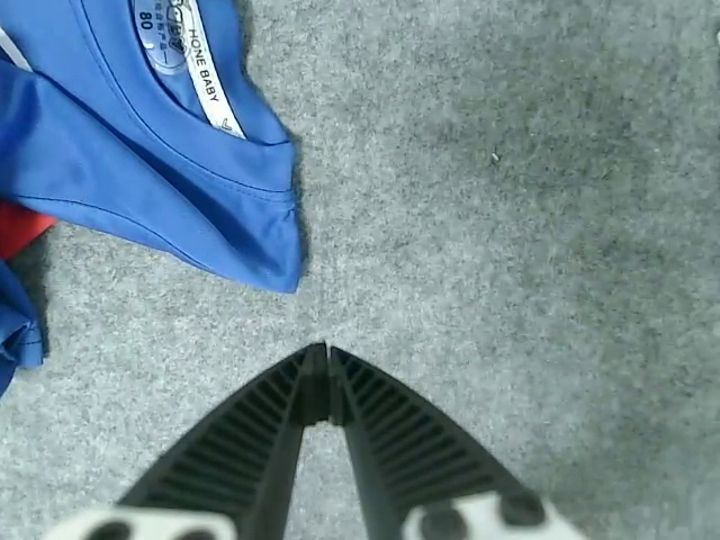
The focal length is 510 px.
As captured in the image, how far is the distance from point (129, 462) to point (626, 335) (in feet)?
0.810

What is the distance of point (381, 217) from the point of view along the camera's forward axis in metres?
0.227

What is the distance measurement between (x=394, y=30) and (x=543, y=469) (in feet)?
0.696

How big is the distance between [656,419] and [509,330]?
8.2 cm

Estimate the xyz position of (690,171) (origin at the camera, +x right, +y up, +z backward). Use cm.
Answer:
(14.2, 4.3, -21.8)

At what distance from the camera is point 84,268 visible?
0.783ft

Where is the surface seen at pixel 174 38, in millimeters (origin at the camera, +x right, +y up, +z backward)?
(-69, 87, -191)

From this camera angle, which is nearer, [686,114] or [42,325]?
[686,114]

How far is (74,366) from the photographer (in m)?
0.248

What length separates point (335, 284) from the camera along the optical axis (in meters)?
0.233

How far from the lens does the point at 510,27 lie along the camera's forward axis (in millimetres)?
210

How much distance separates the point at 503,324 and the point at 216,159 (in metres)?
0.146

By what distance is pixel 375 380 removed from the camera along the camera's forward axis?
0.115 meters

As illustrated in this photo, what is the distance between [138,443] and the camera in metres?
0.253

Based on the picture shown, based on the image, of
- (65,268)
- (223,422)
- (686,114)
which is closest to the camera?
(223,422)

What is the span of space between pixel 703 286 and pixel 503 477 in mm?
196

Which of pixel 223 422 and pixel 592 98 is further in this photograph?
pixel 592 98

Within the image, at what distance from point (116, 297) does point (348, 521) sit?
0.157 meters

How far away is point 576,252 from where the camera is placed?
0.743 ft

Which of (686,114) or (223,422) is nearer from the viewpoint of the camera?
(223,422)

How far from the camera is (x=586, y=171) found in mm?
219

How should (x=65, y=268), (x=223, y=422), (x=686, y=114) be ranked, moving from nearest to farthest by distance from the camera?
(x=223, y=422)
(x=686, y=114)
(x=65, y=268)

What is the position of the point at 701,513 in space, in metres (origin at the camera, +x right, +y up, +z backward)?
(0.168, -0.119, -0.247)
